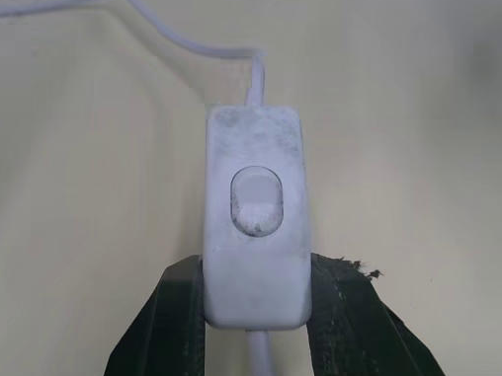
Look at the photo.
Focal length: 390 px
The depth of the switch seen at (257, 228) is 82 millimetres.
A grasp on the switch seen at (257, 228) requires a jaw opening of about 11 millimetres.
